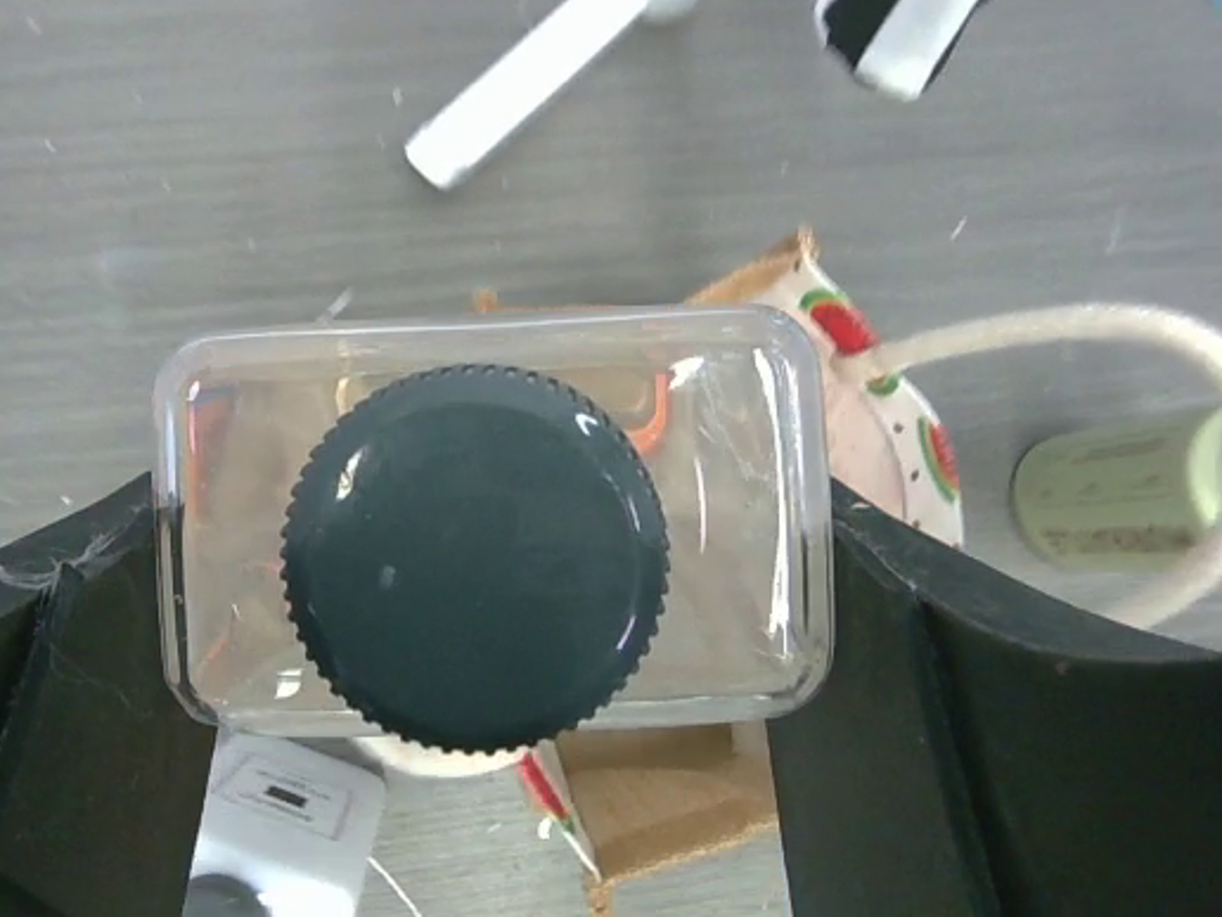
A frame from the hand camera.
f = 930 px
Q1. To pick up the black cap at x=474, y=536, how wide is it across? Use a full sentence.
A1. Side to side, the width of the black cap at x=474, y=536 is about 0.036 m.

Q2. what depth is the black cap at x=474, y=536 at
Use a full sentence.
A2. The black cap at x=474, y=536 appears at a camera distance of 0.088 m.

